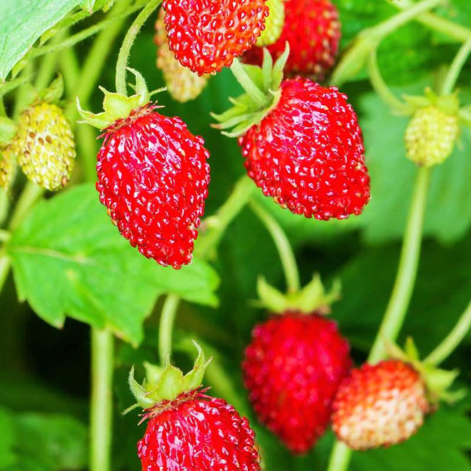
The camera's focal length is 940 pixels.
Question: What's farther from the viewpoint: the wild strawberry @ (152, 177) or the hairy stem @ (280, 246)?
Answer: the hairy stem

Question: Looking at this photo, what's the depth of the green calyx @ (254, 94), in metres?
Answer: roughly 0.097 m

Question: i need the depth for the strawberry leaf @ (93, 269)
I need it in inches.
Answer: roughly 4.9 in

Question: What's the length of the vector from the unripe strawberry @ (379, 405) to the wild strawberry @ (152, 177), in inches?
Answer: roughly 1.8 in

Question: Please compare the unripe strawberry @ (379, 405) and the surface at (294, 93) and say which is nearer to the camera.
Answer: the surface at (294, 93)

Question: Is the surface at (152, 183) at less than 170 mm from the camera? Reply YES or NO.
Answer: YES

